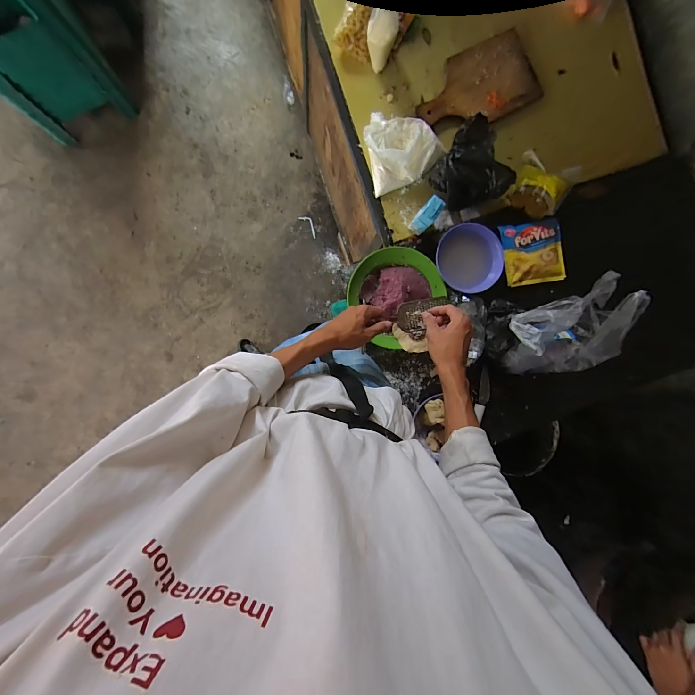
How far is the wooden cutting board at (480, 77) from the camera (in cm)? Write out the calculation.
Opposite edges: (416, 114), (530, 63)
True span ≈ 28.2 cm
Span in the image = √((530 - 416)² + (114 - 63)²) = 125 px
Focal length ≈ 320 px
Depth = focal length · true span / span in the image = 320 · 28.2 / 125 = 72.2 cm
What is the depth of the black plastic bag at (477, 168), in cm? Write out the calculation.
Opposite edges: (464, 122), (503, 195)
True span ≈ 18.2 cm
Span in the image = √((503 - 464)² + (195 - 122)²) = 83 px
Depth = focal length · true span / span in the image = 320 · 18.2 / 83 = 70.2 cm
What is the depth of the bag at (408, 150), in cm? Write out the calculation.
Opposite edges: (378, 112), (378, 197)
True span ≈ 18.5 cm
Span in the image = 197 - 112 = 85 px
Depth = focal length · true span / span in the image = 320 · 18.5 / 85 = 69.6 cm
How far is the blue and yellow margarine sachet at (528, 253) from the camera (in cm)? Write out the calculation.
Opposite edges: (528, 222), (537, 283)
True span ≈ 14.2 cm
Span in the image = √((537 - 528)² + (283 - 222)²) = 62 px
Depth = focal length · true span / span in the image = 320 · 14.2 / 62 = 73.3 cm
